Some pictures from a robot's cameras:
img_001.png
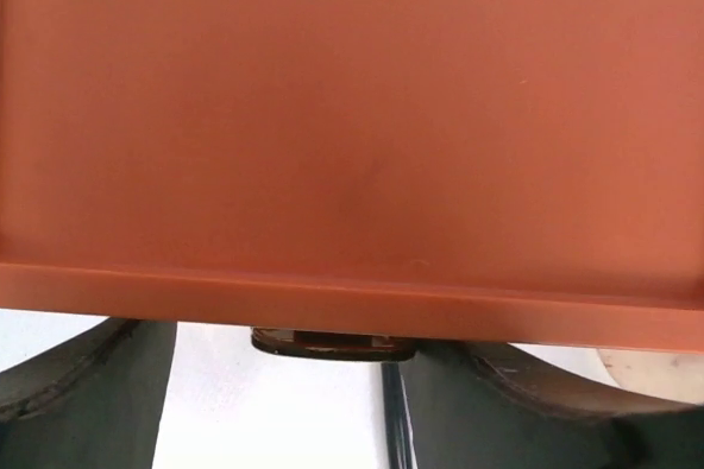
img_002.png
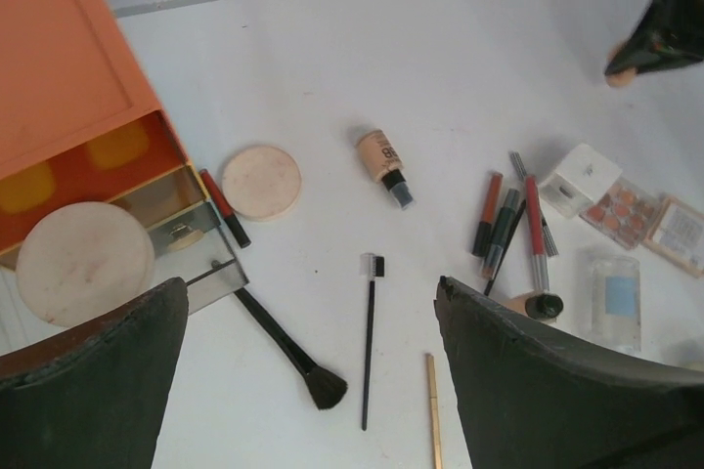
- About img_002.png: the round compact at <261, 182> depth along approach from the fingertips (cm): 27
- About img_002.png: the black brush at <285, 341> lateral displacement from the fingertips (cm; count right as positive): -3
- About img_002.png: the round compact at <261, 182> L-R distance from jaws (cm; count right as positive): -6
